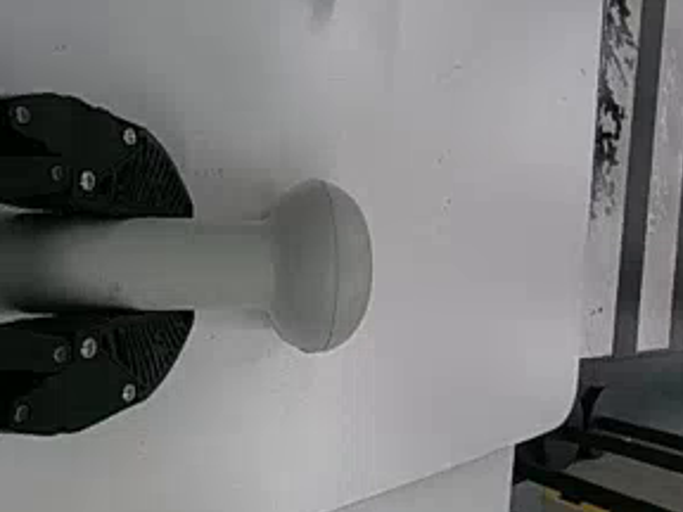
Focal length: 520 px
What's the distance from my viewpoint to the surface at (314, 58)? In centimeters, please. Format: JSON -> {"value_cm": 26.2}
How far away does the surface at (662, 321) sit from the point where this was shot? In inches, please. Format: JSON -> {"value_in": 115.3}
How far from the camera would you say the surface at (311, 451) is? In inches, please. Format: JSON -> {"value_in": 10.8}
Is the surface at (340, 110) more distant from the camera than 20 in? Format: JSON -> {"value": false}
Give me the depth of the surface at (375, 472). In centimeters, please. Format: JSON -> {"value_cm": 30.8}
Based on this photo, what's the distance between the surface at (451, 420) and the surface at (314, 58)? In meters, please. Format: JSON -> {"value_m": 0.252}
